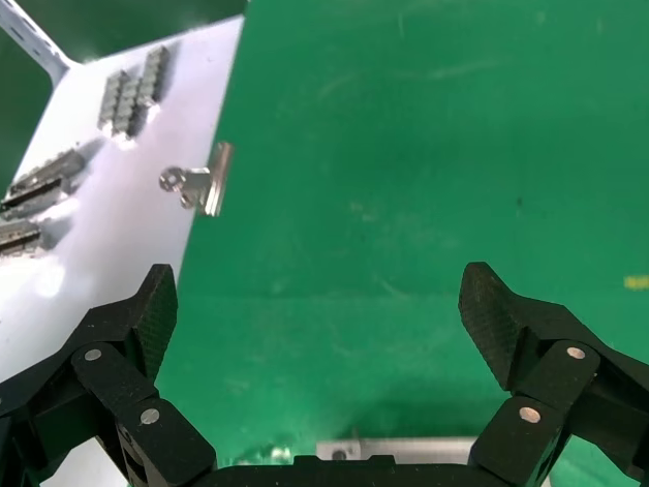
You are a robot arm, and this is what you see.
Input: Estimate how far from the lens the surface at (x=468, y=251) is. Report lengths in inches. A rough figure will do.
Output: 11 inches
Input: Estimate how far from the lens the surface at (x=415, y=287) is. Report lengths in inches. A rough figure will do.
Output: 11 inches
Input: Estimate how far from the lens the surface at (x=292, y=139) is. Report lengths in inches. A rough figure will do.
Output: 14 inches
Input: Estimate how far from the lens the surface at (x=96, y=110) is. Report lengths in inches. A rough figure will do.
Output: 29 inches
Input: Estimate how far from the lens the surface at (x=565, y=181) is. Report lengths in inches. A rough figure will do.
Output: 11 inches
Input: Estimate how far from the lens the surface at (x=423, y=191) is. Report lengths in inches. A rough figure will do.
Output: 12 inches
